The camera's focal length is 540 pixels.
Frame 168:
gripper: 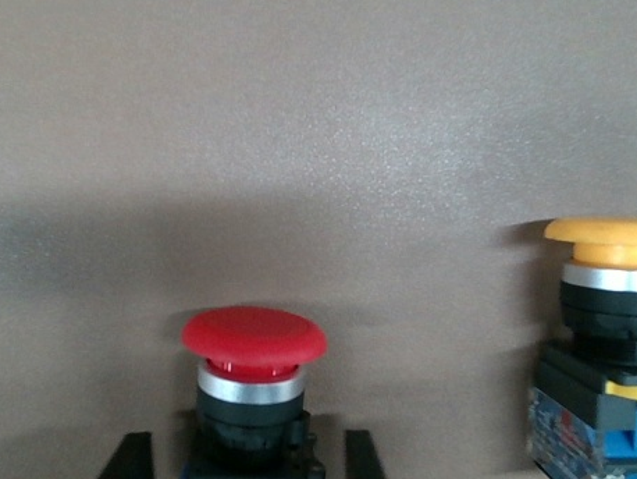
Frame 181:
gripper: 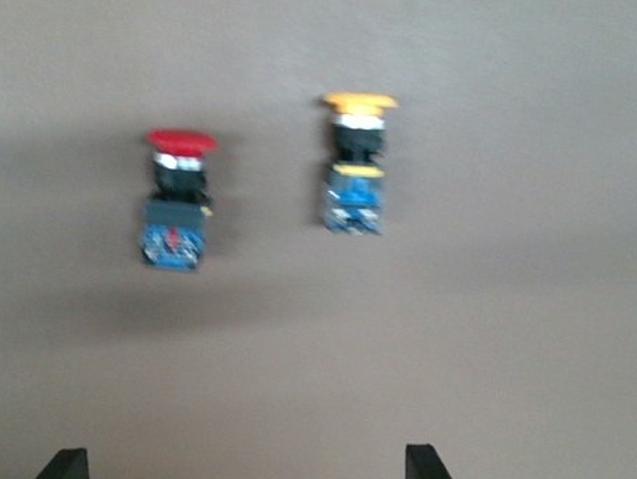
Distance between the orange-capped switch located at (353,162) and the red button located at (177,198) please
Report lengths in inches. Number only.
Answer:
4.0
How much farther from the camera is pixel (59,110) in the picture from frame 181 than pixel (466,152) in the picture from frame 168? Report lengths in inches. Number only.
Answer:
5.7
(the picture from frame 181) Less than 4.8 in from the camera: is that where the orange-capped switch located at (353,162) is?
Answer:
no
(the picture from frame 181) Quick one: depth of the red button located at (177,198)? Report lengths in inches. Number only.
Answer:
12.0
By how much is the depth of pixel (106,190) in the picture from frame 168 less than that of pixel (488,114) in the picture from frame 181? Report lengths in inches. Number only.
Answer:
7.2
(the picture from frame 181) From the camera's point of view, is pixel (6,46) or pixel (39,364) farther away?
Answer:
pixel (39,364)
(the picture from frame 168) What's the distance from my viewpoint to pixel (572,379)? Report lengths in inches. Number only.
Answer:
5.8
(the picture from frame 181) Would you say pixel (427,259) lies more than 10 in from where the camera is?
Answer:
yes
